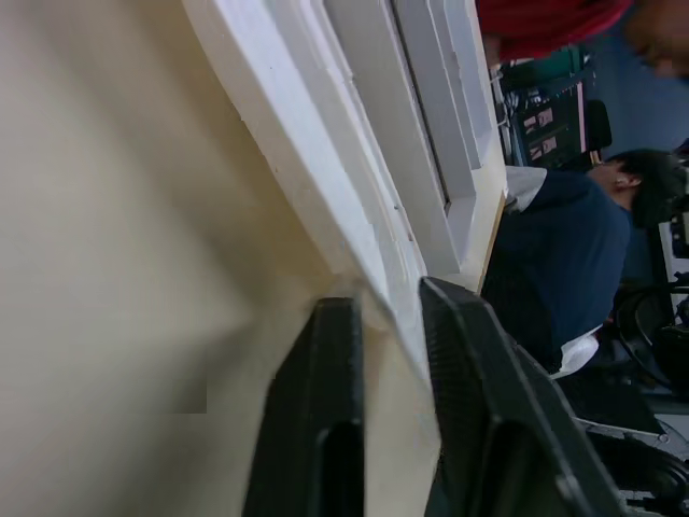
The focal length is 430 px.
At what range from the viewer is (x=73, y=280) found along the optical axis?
2.53 inches

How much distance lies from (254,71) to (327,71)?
0.029 metres

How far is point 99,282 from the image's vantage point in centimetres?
6.7

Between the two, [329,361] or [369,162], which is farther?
[369,162]

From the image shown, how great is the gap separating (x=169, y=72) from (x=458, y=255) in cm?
13.4

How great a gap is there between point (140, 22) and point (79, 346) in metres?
0.057

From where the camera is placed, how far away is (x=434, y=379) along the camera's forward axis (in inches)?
3.25

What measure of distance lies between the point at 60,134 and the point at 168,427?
0.050 metres

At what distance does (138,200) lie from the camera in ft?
0.232

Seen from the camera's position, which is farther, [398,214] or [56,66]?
[398,214]

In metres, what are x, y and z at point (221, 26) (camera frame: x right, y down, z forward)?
(-0.020, -0.039, 0.069)

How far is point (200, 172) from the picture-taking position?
80 mm

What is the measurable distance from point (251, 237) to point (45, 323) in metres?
0.039

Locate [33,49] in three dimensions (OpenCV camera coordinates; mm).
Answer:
(-46, -31, 62)

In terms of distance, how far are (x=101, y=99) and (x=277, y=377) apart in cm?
5.4

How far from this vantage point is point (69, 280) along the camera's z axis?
2.50 inches

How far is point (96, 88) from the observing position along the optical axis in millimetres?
69

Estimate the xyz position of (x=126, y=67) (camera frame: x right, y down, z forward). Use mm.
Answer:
(-38, -33, 72)

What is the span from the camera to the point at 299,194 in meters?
0.086

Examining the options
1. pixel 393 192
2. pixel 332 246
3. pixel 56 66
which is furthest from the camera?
pixel 393 192

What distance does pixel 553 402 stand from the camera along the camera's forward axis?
6.2 centimetres

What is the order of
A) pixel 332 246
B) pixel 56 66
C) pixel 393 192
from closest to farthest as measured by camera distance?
pixel 56 66, pixel 332 246, pixel 393 192

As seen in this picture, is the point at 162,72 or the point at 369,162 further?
the point at 369,162
